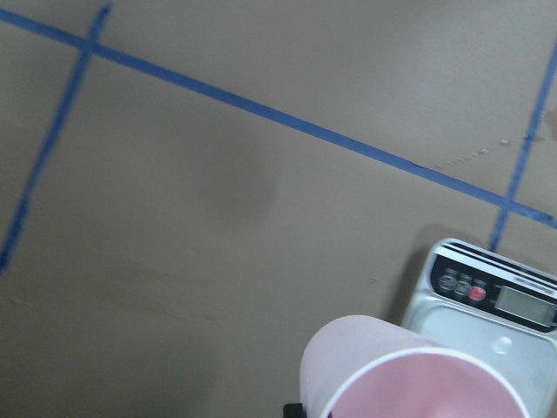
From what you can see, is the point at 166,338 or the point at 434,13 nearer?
the point at 166,338

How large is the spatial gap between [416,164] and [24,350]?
14.24 inches

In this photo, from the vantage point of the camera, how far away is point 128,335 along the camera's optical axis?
1.088 feet

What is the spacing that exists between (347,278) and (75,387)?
242mm

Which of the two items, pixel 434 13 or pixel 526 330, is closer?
pixel 526 330

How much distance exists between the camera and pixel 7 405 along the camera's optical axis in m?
0.322

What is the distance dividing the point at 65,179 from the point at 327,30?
25.2 cm

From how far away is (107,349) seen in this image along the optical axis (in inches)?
12.99

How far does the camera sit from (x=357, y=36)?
353mm

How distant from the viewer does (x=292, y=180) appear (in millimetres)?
347

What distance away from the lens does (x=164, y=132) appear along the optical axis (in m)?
0.334

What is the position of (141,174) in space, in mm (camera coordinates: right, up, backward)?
(-113, 30, -332)

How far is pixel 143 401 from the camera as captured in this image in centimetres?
33.3

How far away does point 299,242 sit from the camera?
34.7cm

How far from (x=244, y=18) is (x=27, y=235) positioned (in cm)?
25.0

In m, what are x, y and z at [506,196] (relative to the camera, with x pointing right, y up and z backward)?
(0.208, 0.014, -0.370)

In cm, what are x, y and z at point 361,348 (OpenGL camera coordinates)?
(3.5, -5.9, -17.3)

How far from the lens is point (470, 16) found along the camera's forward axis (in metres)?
0.365

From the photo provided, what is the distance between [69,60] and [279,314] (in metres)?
0.271

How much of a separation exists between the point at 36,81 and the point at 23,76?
0.035ft
